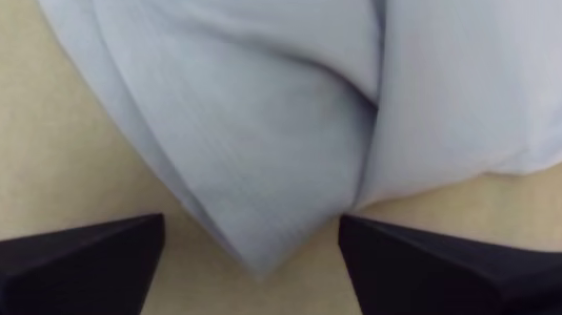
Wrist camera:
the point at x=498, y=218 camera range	173 millimetres.
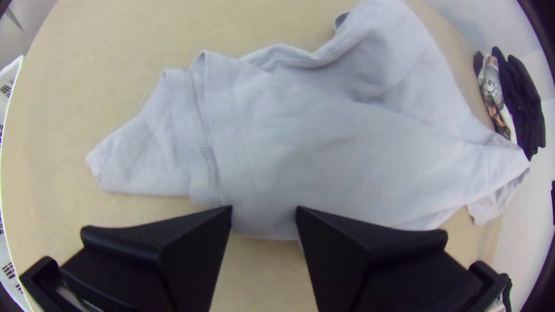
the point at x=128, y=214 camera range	127 millimetres.
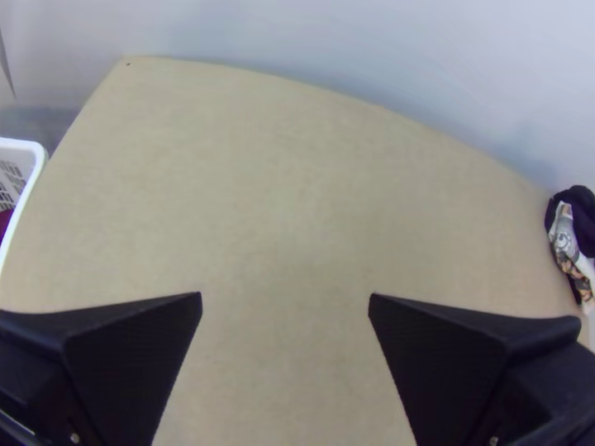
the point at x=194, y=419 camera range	205 millimetres.
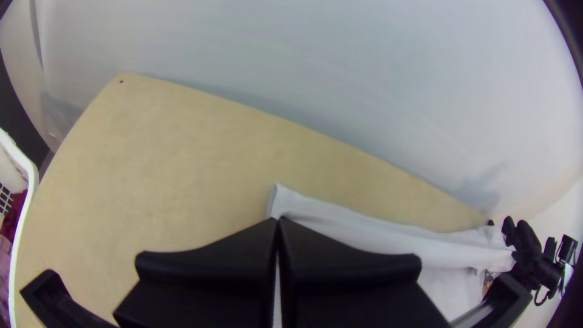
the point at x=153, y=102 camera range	259 millimetres.
